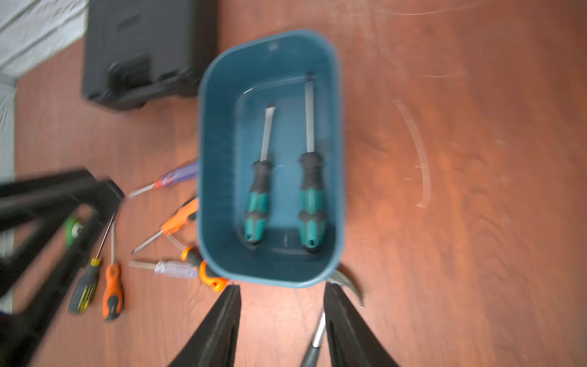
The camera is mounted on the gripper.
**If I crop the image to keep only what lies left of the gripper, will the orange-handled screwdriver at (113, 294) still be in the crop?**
yes

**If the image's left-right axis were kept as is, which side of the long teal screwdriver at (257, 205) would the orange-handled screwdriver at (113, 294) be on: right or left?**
left

